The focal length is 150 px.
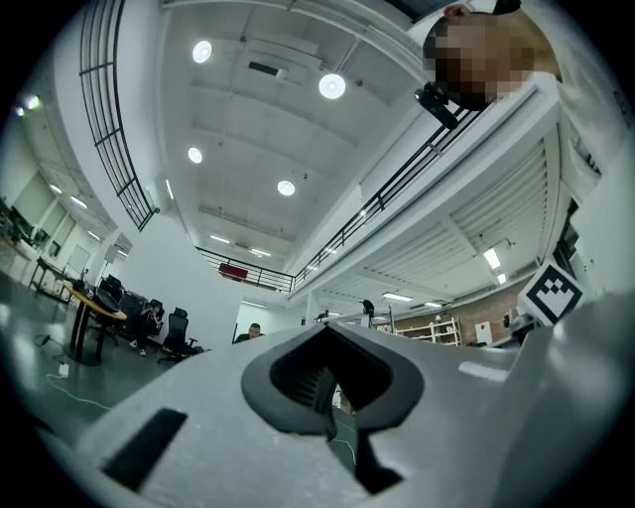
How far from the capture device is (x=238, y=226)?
6802 millimetres

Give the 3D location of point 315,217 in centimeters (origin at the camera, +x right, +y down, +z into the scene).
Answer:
(-24.7, -127.4, 557.4)

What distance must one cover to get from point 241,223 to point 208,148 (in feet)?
11.844

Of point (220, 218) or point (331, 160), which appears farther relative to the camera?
point (220, 218)

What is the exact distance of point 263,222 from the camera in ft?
21.716

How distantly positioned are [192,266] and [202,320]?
1.479 metres

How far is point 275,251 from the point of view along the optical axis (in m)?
8.435

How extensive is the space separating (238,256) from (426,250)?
30.324 ft

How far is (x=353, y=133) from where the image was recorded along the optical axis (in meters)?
3.469

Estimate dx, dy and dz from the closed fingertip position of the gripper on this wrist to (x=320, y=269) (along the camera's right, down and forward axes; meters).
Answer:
(-0.022, 0.367, 3.375)

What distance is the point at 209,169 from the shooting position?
169.21 inches

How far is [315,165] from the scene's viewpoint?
434.3 cm

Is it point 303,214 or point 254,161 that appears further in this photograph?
point 303,214

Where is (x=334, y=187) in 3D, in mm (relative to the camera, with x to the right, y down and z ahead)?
(426, -2073, 4591)

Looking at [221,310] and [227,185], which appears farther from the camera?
[227,185]

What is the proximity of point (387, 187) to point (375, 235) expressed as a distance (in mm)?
1115

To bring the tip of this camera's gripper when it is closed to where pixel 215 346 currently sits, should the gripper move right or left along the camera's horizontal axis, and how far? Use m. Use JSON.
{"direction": "left", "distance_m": 2.589}

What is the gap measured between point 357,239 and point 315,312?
2186 mm

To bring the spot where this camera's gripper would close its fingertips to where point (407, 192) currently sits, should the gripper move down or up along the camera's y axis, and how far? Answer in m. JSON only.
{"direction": "up", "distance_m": 0.810}

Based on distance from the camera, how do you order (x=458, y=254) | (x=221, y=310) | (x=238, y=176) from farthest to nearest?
(x=238, y=176) > (x=221, y=310) > (x=458, y=254)

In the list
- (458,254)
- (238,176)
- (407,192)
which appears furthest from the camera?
(238,176)

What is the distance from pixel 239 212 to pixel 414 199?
6.675 metres

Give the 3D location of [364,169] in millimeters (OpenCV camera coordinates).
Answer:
(1088, -2087, 3449)

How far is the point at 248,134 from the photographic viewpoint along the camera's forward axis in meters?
3.493

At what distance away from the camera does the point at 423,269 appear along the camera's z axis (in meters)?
3.032

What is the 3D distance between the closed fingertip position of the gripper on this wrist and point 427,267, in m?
3.704

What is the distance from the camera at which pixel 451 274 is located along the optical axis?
3176 mm
